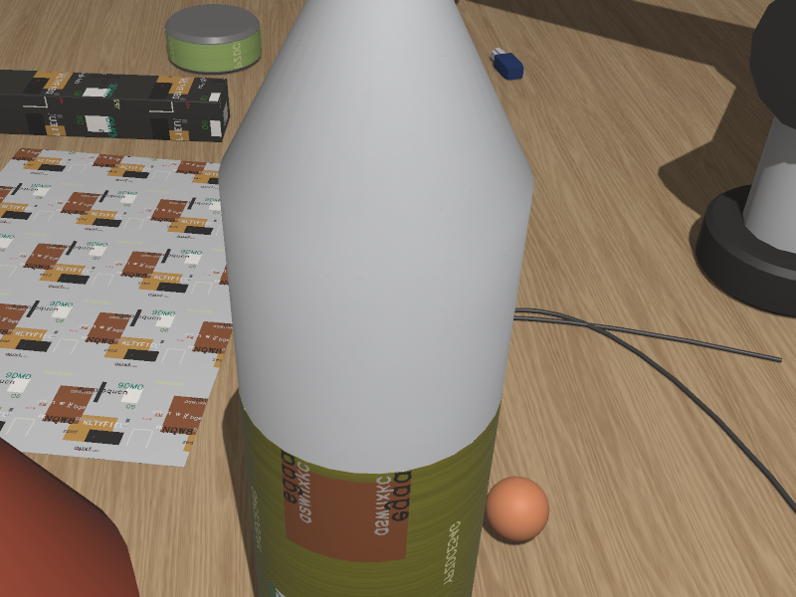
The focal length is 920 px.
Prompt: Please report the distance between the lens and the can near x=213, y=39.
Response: Around 31.5 inches

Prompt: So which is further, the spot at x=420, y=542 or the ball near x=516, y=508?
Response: The ball near x=516, y=508

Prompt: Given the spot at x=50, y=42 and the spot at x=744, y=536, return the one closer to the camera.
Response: The spot at x=744, y=536

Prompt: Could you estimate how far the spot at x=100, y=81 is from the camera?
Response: Around 28.7 inches

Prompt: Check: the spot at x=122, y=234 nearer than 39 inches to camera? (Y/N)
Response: Y

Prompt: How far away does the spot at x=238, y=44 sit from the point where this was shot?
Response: Around 31.9 inches

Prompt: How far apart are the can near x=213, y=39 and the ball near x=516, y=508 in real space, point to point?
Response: Around 21.3 inches

